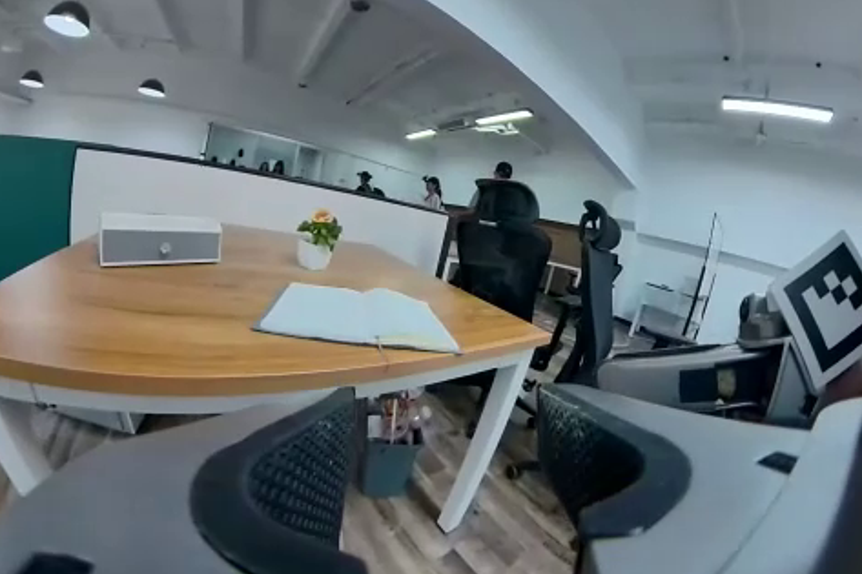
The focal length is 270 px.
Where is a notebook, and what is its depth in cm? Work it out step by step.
Position in the image: (359, 319)
Opposite edges: (272, 306), (441, 323)
Span in pixels = √((441 − 272)² + (323 − 306)²) = 170 px
Actual span ≈ 29.0 cm
Distance from the camera = focal length × actual span / span in pixels = 270 × 29.0 / 170 = 46.1 cm
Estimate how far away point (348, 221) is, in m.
1.277
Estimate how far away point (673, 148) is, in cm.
341.1
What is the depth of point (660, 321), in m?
3.284
